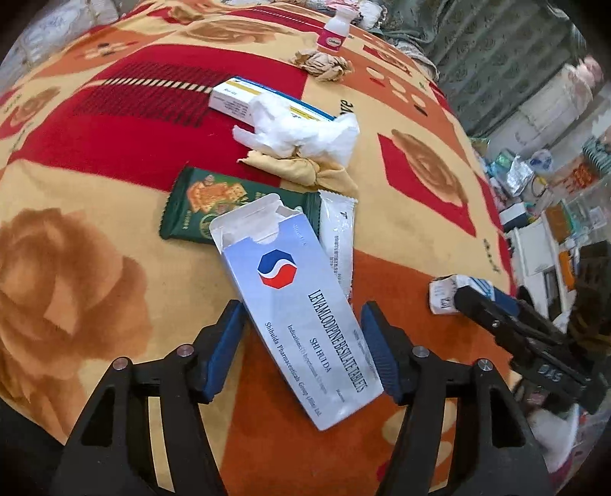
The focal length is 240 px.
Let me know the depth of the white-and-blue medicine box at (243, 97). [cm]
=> About 15.8 cm
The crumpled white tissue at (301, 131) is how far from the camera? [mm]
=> About 139 mm
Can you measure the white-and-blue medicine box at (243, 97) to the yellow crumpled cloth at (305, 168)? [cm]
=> About 8.4 cm
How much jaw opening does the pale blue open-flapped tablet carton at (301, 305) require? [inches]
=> About 1.7 in
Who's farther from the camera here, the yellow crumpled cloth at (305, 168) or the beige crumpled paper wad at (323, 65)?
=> The beige crumpled paper wad
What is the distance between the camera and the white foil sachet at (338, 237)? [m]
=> About 0.148 m
